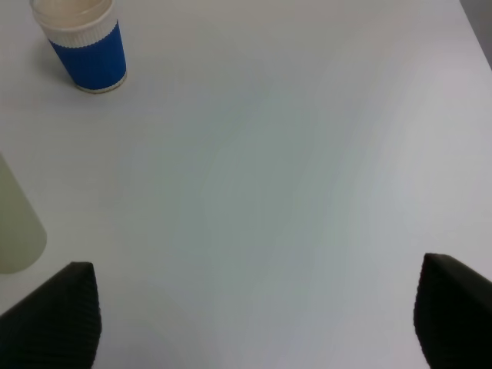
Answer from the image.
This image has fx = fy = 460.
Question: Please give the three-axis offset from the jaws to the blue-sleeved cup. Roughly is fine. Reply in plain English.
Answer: I can touch the blue-sleeved cup with my fingertips by moving 6in left, 2in up and 13in forward.

